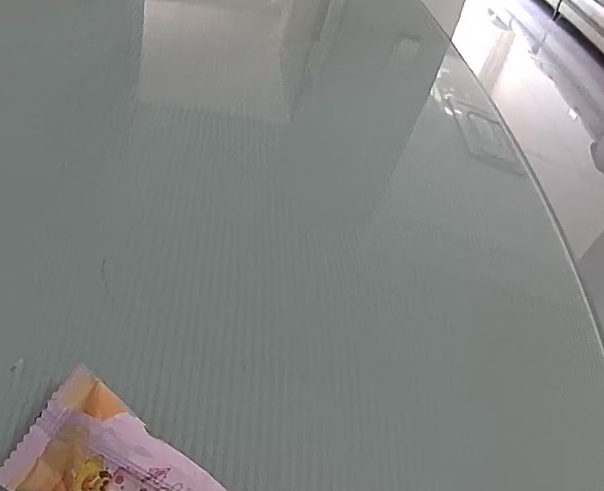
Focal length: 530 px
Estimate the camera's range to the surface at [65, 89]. around 26.0 cm
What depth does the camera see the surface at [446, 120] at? around 33.3 cm
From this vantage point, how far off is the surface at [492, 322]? around 21.6 cm
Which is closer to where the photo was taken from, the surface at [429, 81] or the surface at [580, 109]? the surface at [429, 81]
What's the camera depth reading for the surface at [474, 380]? around 19.1 cm
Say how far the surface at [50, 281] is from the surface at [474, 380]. around 16.2 cm
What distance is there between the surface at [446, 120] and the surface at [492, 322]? around 16.3 cm
